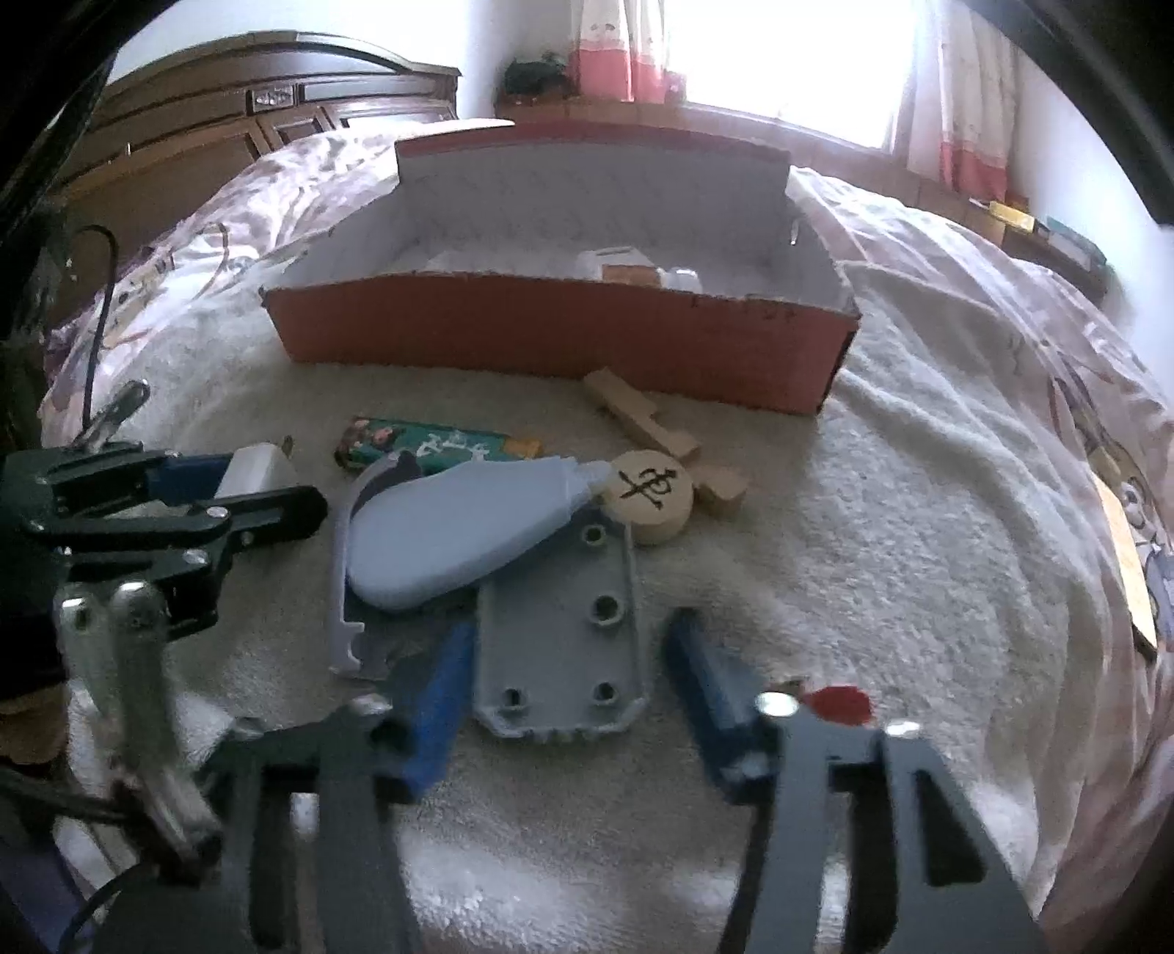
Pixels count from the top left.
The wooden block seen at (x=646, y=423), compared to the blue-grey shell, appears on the right side in the image.
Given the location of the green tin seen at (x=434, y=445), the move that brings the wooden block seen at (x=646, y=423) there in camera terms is 7.5 centimetres to the left, 0.8 centimetres down and 0.4 centimetres back.
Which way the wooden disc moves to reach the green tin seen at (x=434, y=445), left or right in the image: left.
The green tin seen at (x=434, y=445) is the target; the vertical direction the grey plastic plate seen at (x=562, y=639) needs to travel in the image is up.
